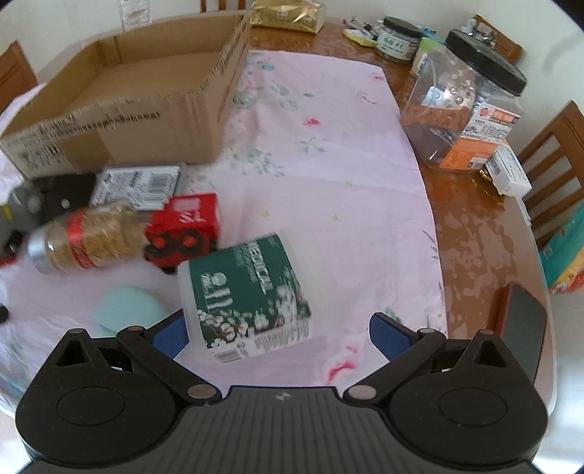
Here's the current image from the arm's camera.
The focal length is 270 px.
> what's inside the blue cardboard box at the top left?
the cardboard box at the top left is brown, not blue, and it looks empty from what can be seen.
> Tell me the distance from the camera to the green-labelled bottle at 245,292. Give it in centimeters. Round it. Tell me briefly.
About 12 centimeters from the camera.
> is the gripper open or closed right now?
it's open
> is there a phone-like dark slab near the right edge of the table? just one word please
yes
> 20 centimeters — is point 242,123 closer than that to the camera?
No.
